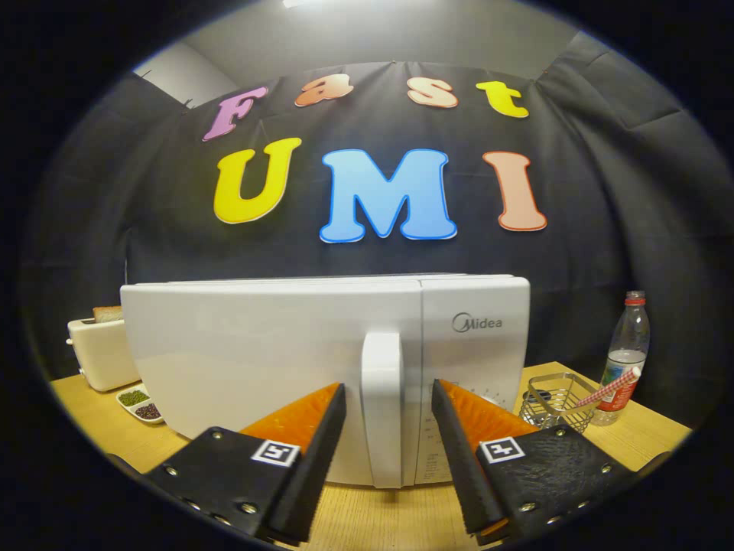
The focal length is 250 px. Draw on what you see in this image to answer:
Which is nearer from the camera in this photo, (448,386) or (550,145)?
(448,386)

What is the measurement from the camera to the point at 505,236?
55.2 cm

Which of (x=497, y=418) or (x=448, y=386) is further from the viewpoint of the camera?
(x=448, y=386)

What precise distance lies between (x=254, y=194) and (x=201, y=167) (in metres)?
0.346

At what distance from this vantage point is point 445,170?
0.588 meters

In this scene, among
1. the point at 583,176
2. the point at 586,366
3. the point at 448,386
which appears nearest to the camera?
the point at 448,386

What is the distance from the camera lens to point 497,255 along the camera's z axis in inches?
21.60

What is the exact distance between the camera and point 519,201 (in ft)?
1.832

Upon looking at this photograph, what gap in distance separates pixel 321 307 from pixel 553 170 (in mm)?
838

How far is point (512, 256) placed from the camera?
1.784 ft

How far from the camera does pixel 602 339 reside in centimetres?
46.3

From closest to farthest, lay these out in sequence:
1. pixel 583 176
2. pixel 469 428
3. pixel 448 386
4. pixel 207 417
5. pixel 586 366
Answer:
pixel 469 428 → pixel 448 386 → pixel 207 417 → pixel 586 366 → pixel 583 176

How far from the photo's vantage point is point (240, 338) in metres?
0.139

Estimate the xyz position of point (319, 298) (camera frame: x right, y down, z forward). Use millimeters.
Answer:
(-26, 14, 134)

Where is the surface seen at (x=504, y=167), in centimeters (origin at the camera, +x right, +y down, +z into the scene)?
(38.0, -35.9, 57.5)

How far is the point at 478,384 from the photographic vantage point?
127 mm

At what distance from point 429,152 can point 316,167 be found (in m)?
0.311

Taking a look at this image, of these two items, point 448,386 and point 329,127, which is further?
point 329,127

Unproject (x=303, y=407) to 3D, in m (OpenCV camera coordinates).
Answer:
(-0.033, 0.072, 0.103)

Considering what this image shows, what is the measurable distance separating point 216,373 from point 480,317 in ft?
0.592

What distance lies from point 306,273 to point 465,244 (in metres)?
0.388

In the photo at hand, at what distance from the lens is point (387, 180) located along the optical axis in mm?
598

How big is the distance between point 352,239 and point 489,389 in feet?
1.672
